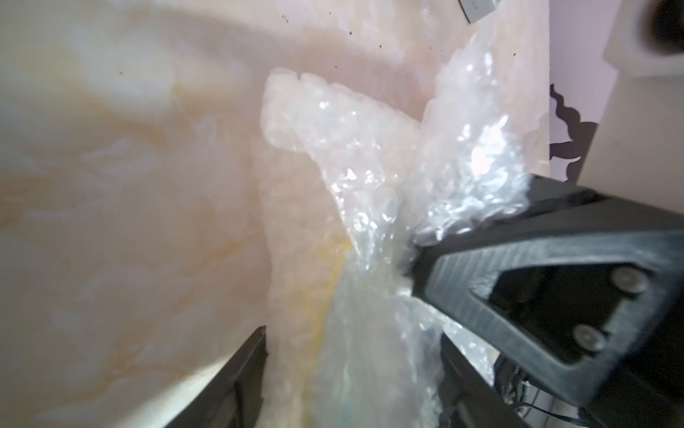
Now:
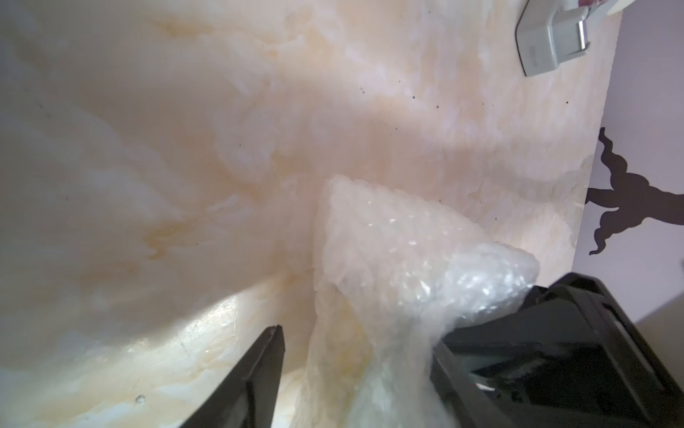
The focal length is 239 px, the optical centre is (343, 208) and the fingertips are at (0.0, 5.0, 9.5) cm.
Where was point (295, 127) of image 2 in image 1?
[200, 55]
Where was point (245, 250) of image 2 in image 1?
[155, 213]
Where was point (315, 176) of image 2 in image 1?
[240, 117]
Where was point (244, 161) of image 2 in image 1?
[130, 94]
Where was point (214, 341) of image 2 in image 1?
[124, 339]
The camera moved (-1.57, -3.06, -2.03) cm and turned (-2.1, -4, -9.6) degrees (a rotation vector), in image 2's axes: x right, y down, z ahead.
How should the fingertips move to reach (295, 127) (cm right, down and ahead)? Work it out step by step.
In image 1: (200, 55)
Lens distortion: small
Without the rotation = (200, 55) rotated by (2.1, 4, 9.6) degrees = (246, 28)
Disparity in y = 28 - 127 = -99 px
Pixels from centre = 28 - 208 = -180 px
Depth = (focal length · move down - pixels from centre · move ahead) / disparity = (239 · (-3.06) - (-180) · (-2.03)) / (-99) = (-731.34 - 365.4) / (-99) = -1096.74 / (-99) = 11.1 cm
Right of the camera ≈ -2.2 cm
Down from the camera ≈ -3.5 cm
From the fingertips = (right, down, depth) - fingertips = (-2.2, -3.5, 11.1) - (0.0, 5.0, 9.5) = (-2.2, -8.5, 1.6) cm
Between the fingers? no
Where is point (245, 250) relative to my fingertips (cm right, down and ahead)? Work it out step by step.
In image 1: (155, 213)
Lens distortion: small
Without the rotation = (155, 213) rotated by (2.1, 4, 9.6) degrees = (183, 176)
Disparity in y = 176 - 250 = -74 px
Pixels from centre = 176 - 208 = -32 px
Depth = (focal length · move down - pixels from centre · move ahead) / disparity = (239 · (-3.06) - (-32) · (-2.03)) / (-74) = (-731.34 - 64.96) / (-74) = -796.3 / (-74) = 10.8 cm
Right of the camera = (x - centre x) · depth / focal length = (245 - 343) · 10.8 / 239 = -4.4 cm
Down from the camera = (y - centre y) · depth / focal length = (250 - 208) · 10.8 / 239 = 1.9 cm
From the fingertips = (right, down, depth) - fingertips = (-4.4, 1.9, 10.8) - (0.0, 5.0, 9.5) = (-4.4, -3.1, 1.3) cm
Between the fingers? no
